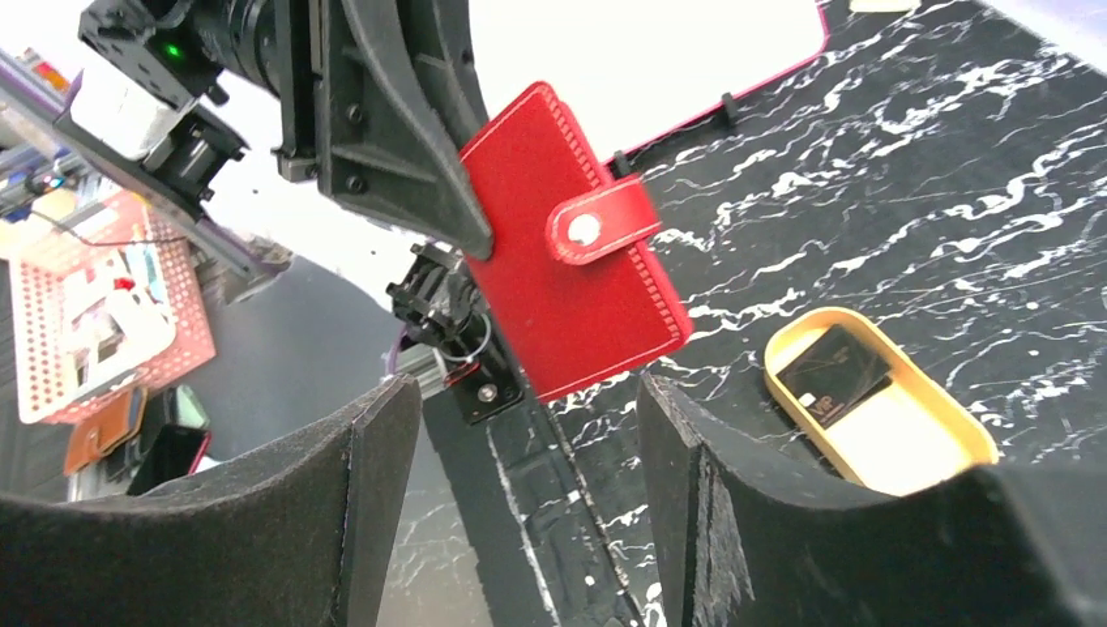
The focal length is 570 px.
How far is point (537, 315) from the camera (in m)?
0.221
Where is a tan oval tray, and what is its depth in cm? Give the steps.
Position in the image: (909, 438)
Edges: (826, 456), (916, 367)
Size in the image = √((916 - 826)² + (456 - 367)²) = 127 px
True size ≈ 11.2 cm
Depth = focal length × true size / size in the image = 570 × 11.2 / 127 = 50.3 cm
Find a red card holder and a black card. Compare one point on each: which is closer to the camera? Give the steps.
Red card holder: at (582, 297), depth ≈ 20.6 cm
Black card: at (836, 375), depth ≈ 50.2 cm
Depths: 20.6 < 50.2
Closer to the camera: red card holder
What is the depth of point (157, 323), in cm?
72.9
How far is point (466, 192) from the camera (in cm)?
22.0
